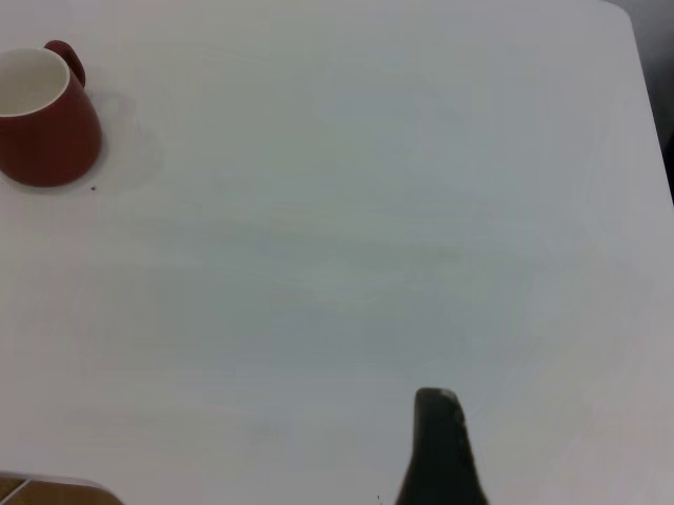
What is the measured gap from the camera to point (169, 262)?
53.0 centimetres

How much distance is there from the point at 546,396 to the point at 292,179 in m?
0.279

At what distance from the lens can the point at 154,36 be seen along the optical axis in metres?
0.661

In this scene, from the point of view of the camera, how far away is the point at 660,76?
84.6 cm

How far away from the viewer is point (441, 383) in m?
0.486

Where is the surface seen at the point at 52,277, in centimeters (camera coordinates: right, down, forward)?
(-22.5, 1.6, 52.0)

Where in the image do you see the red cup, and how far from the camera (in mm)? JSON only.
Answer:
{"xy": [47, 137], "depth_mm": 507}

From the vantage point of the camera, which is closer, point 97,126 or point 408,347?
point 408,347

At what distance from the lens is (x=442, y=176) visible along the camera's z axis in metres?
0.583

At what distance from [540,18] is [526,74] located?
8.7cm

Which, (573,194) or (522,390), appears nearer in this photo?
(522,390)

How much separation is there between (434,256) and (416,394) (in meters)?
0.122

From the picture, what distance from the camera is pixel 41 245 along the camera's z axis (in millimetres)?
535

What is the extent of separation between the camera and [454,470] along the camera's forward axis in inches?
3.75

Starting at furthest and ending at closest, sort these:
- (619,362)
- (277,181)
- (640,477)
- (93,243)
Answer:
(277,181) > (93,243) > (619,362) > (640,477)

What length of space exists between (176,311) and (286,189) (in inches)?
5.78

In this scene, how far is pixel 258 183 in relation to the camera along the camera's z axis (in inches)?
22.55

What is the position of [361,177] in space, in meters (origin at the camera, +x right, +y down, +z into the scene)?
(0.028, -0.073, 0.580)
